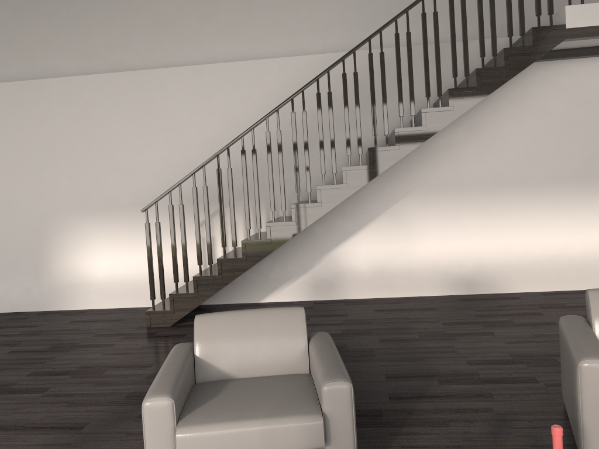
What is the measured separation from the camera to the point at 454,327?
4.88 meters

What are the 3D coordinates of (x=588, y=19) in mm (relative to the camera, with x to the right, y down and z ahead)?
(2789, -1789, 4997)

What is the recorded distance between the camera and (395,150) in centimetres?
525

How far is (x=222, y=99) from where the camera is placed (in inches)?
253

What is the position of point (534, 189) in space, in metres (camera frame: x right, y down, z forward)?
(2.76, -0.17, 6.07)

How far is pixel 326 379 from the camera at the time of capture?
235cm

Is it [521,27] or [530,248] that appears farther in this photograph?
[530,248]

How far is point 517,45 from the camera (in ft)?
18.0

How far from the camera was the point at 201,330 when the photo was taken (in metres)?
2.93

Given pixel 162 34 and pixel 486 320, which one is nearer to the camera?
pixel 486 320

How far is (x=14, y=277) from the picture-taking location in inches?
268

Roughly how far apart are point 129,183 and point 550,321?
16.5 ft

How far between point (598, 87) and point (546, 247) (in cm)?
192

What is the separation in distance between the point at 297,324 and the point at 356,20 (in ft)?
17.7

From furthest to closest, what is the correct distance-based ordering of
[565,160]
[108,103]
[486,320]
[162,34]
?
[162,34]
[108,103]
[565,160]
[486,320]

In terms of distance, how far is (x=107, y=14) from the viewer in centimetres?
756

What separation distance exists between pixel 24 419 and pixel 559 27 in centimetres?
559

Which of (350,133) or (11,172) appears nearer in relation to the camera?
(350,133)

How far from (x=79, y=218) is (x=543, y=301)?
5655 mm

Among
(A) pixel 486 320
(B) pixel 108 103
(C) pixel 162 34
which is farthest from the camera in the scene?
(C) pixel 162 34

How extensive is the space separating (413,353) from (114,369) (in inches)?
97.1

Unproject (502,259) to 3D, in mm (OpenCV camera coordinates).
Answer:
(2410, 650, 6145)

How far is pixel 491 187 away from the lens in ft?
20.1
